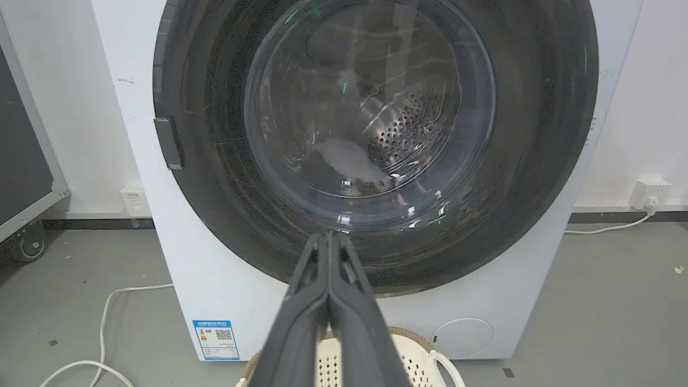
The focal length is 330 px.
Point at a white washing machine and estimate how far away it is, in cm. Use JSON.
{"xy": [378, 113], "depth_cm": 43.2}
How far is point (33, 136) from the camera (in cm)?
92.8
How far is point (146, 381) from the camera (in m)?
0.632
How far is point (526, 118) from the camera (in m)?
0.366
